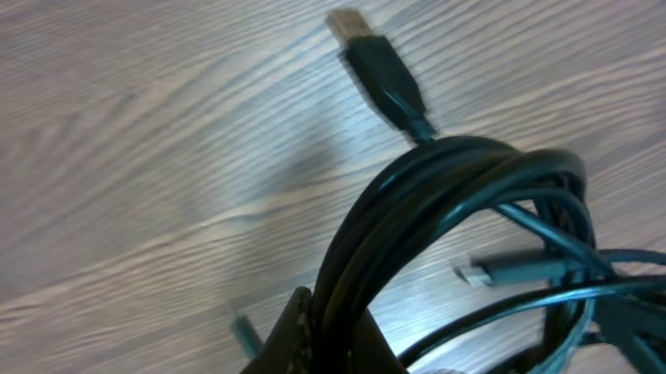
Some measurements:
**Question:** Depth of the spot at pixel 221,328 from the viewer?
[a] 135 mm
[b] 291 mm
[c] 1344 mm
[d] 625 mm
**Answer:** b

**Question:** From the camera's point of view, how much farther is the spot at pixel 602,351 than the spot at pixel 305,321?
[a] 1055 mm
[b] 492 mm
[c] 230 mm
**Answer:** c

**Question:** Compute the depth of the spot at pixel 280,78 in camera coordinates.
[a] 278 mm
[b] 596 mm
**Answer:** a

